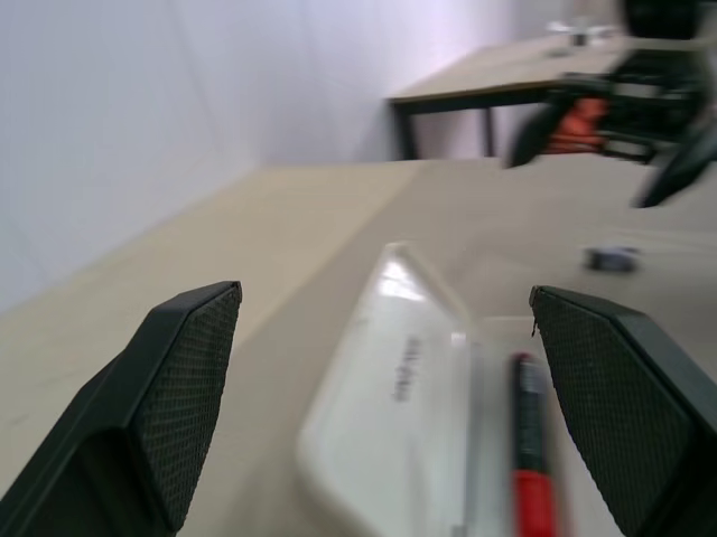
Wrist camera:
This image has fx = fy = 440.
3D dist the spot at (197,365) to the spot at (681,171): 262 millimetres
spatial distance the spot at (253,176) to the spot at (626,283): 710 millimetres
distance camera to the spot at (626,129): 264 millimetres
distance camera to the spot at (626,283): 353 millimetres
